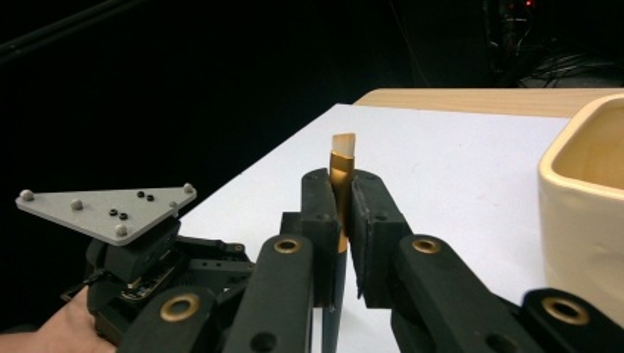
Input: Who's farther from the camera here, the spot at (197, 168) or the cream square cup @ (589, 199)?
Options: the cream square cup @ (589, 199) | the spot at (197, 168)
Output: the spot at (197, 168)
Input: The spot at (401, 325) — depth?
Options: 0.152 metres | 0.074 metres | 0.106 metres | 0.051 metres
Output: 0.074 metres
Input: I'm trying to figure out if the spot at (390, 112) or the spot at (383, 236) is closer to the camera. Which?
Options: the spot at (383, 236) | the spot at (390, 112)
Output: the spot at (383, 236)
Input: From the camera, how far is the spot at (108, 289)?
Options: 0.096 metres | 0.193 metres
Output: 0.193 metres
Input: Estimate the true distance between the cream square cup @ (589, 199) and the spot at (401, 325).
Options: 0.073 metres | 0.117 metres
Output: 0.117 metres
